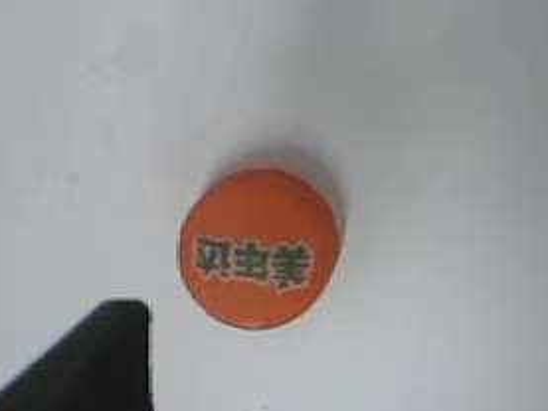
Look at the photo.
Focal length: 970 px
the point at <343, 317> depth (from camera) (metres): 0.196
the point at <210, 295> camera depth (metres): 0.181
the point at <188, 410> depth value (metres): 0.207
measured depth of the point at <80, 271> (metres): 0.205
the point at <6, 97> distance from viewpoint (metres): 0.200
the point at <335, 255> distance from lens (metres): 0.184
